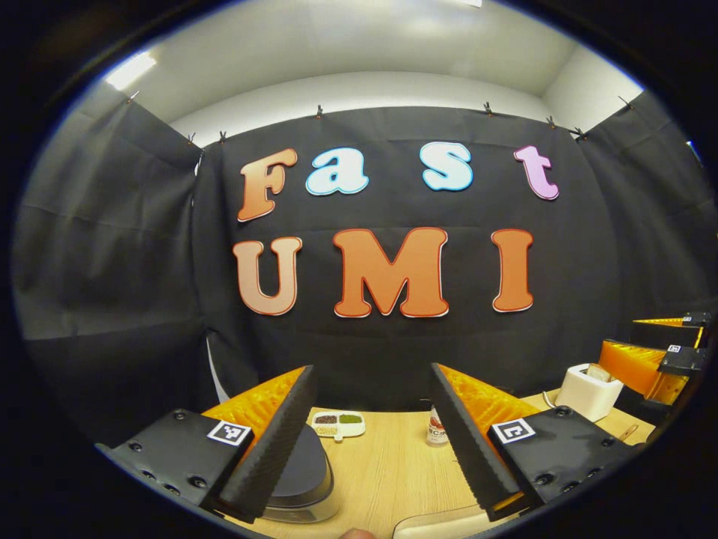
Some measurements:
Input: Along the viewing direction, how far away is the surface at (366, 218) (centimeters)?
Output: Around 79.1 cm
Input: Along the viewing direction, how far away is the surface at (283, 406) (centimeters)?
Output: Around 9.2 cm
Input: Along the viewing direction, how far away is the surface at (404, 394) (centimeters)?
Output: Around 71.0 cm
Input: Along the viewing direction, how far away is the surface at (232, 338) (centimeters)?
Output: Around 93.8 cm
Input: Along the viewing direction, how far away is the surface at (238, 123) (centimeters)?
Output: Around 100.7 cm
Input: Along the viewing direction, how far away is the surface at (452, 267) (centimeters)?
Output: Around 70.1 cm
